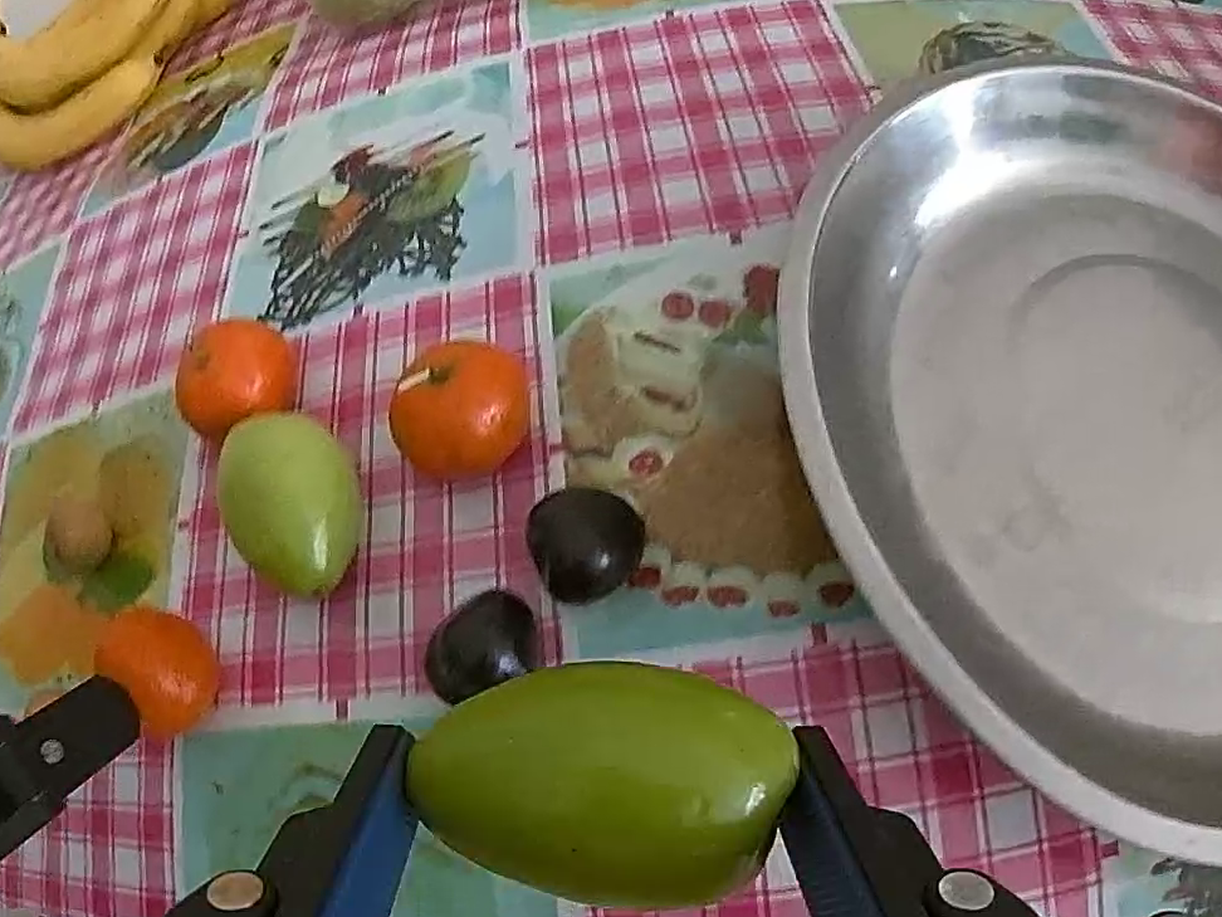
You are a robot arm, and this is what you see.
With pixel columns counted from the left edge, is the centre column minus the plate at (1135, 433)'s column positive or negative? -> Negative.
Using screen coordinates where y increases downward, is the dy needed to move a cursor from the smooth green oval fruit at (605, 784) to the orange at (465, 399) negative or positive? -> Negative.
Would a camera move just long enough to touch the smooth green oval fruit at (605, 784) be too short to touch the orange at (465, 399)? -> Yes.
